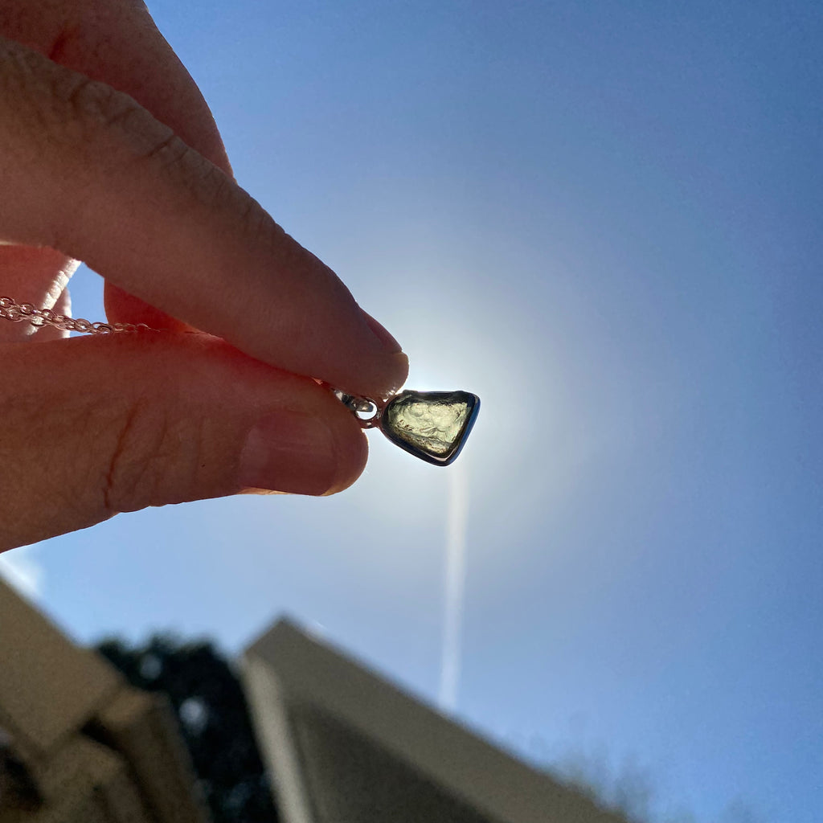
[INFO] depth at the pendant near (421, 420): 4.6 inches
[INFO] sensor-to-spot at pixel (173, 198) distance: 3.5 inches
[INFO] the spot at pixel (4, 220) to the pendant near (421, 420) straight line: 2.2 inches
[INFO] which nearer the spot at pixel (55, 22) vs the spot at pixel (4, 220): The spot at pixel (4, 220)
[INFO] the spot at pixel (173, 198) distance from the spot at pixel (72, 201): 0.4 inches
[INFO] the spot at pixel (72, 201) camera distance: 3.3 inches
